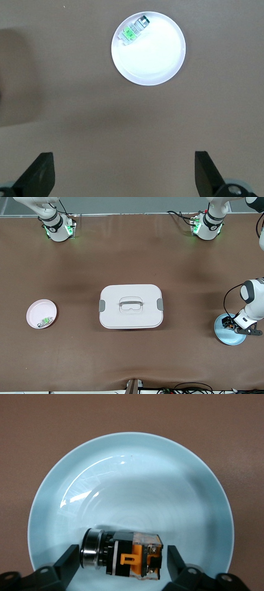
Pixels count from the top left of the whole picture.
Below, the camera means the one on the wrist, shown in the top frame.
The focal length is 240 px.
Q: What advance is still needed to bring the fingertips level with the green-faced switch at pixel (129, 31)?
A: Approximately 42.7 centimeters.
